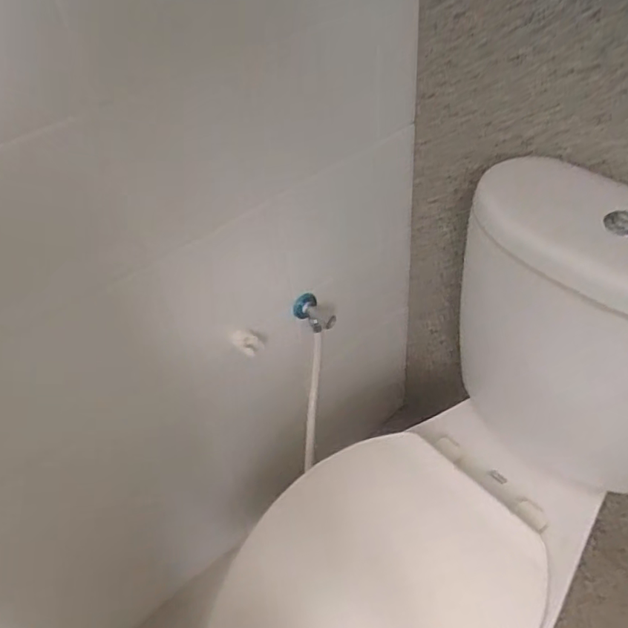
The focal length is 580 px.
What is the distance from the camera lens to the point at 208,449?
942mm

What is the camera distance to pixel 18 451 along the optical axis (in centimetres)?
79.9

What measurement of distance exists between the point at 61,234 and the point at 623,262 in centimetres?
60.3

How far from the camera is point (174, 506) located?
36.25 inches

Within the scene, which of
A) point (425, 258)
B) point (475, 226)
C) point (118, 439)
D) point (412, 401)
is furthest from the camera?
point (412, 401)

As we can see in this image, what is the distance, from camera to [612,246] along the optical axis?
63.4 centimetres

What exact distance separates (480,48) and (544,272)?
327 mm

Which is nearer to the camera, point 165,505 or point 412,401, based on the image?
point 165,505

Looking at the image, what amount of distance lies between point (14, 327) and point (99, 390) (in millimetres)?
165

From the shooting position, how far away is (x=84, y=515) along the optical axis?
882 mm

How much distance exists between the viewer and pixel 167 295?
2.665 feet

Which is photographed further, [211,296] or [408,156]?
[408,156]

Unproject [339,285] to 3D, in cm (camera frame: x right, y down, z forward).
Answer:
(4.5, -5.0, 100.8)

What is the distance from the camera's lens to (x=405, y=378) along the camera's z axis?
1313 millimetres

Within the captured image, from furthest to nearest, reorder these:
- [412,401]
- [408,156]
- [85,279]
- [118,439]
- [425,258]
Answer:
[412,401] > [425,258] > [408,156] > [118,439] > [85,279]

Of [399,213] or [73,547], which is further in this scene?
[399,213]

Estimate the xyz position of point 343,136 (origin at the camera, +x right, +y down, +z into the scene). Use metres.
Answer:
(0.042, -0.256, 0.831)

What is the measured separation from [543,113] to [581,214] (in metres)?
0.173

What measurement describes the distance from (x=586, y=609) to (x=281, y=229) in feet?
2.888

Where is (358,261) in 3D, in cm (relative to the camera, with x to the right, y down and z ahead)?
(7.6, -9.0, 99.3)

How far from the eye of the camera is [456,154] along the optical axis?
90.5cm

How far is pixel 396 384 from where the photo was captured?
4.335 feet

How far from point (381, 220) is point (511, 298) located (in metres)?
0.287
